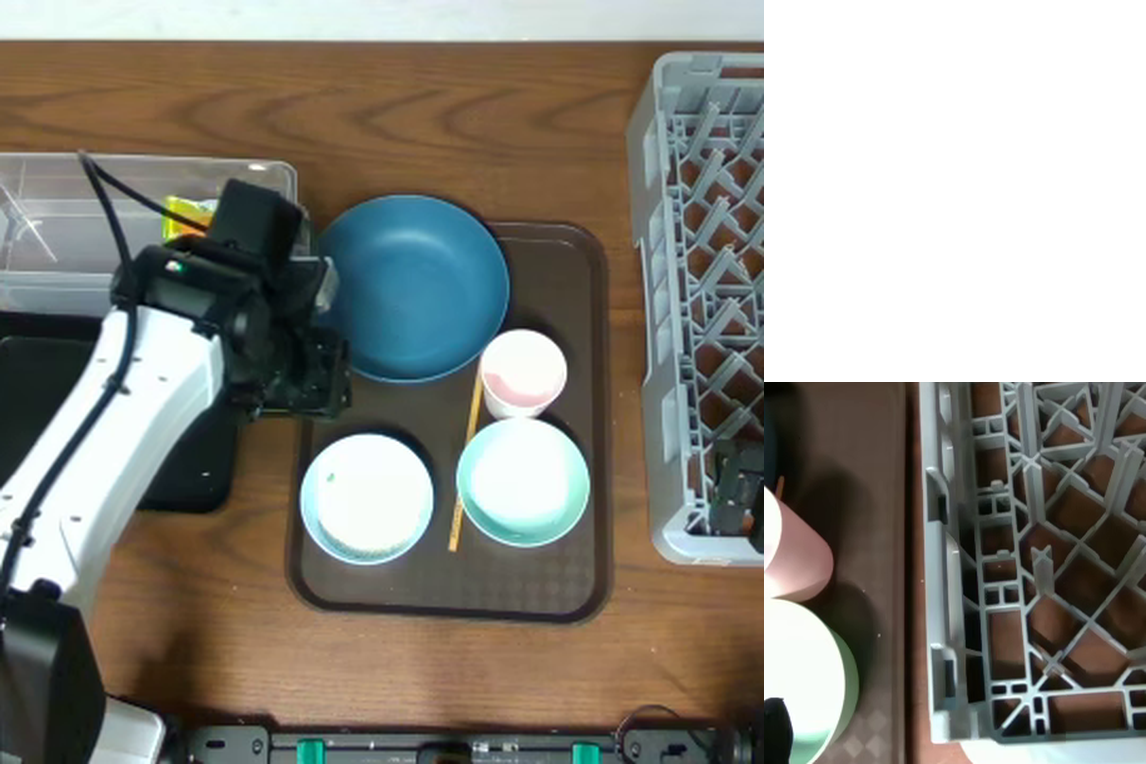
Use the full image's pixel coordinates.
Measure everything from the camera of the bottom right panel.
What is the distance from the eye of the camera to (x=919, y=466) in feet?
1.10

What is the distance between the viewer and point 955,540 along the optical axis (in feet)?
0.78

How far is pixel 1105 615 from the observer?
0.27m

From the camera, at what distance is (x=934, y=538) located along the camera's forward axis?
0.21 m

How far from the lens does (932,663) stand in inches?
7.75

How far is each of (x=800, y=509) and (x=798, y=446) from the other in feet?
0.20

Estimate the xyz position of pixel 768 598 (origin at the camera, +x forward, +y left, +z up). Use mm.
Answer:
(277, 123, -17)

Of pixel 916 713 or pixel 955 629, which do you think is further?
pixel 916 713

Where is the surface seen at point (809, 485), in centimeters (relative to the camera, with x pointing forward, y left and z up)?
(36.0, 12.4, 7.5)

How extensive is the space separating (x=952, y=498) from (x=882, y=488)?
0.12m

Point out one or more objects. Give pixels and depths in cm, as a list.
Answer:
- brown tray (892, 611): 31.2 cm

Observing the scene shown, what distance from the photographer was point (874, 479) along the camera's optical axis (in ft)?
1.13

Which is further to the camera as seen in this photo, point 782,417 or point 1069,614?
point 782,417

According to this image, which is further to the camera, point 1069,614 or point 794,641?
point 794,641

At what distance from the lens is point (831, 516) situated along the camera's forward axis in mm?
346

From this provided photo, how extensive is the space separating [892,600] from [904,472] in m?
0.11

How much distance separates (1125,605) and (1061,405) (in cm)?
16.2

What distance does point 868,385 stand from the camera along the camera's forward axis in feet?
1.22
